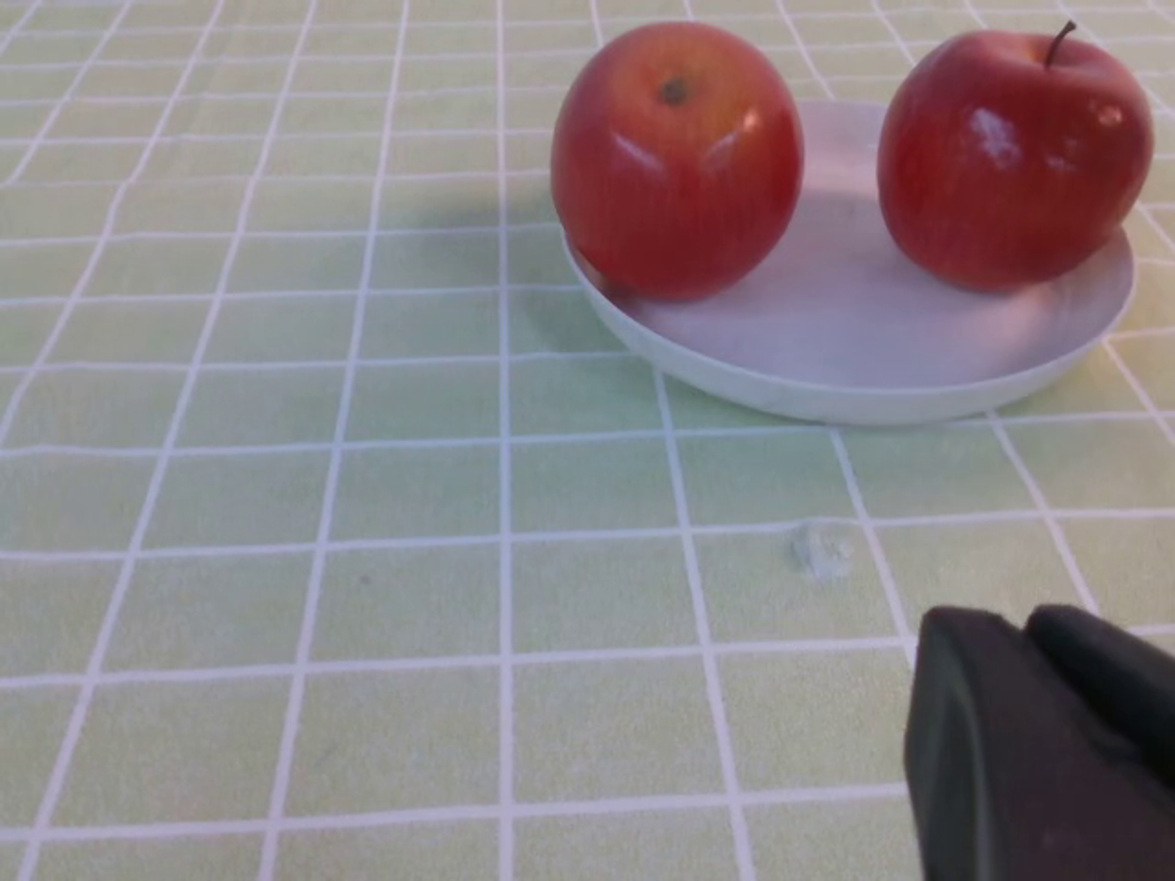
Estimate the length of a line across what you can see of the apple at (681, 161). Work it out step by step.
Physical size ≈ 7.7 cm
Edges: (551, 161), (803, 161)
Apparent size = 803 - 551 = 252 px
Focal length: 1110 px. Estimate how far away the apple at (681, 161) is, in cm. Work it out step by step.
Distance = focal length * physical size / apparent size = 1110 * 7.7 / 252 = 33.9 cm
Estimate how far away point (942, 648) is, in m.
0.104
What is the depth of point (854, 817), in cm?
23.2
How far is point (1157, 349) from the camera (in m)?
0.353
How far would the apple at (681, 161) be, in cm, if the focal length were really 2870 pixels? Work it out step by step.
Distance = focal length * physical size / apparent size = 2870 * 7.7 / 252 = 87.7 cm
